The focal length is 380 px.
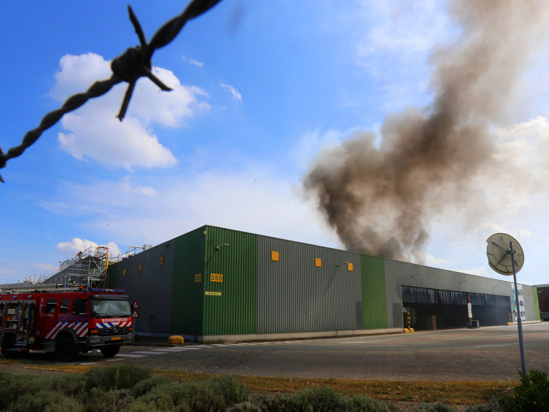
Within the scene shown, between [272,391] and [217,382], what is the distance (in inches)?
56.2

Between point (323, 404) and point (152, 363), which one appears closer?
point (323, 404)

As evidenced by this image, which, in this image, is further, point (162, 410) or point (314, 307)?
point (314, 307)

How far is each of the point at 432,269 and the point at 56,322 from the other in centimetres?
4385

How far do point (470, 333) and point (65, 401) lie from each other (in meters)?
35.6

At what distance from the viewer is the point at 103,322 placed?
15456mm

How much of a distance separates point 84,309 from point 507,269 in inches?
573

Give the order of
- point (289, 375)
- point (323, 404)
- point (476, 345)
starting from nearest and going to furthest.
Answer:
point (323, 404), point (289, 375), point (476, 345)

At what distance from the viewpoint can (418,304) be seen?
47.5 m

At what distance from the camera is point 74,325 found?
15174 mm

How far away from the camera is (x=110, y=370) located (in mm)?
7944

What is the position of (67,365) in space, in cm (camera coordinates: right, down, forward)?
(-692, 537, 1323)

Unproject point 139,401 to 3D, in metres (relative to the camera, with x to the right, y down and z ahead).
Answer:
(-2.00, 2.92, 5.83)

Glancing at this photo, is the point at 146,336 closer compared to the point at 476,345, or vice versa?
the point at 476,345

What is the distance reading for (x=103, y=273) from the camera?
150 ft

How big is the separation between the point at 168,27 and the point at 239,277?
2606 centimetres

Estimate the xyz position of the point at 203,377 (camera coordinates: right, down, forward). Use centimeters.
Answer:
(-171, 416, 937)

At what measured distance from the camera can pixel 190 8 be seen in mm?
1751

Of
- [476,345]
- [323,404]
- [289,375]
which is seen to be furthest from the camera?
[476,345]

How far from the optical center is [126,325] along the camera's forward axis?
1648 cm

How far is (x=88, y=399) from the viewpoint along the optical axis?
6.44 m

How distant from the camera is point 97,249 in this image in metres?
46.3

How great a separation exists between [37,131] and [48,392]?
542cm
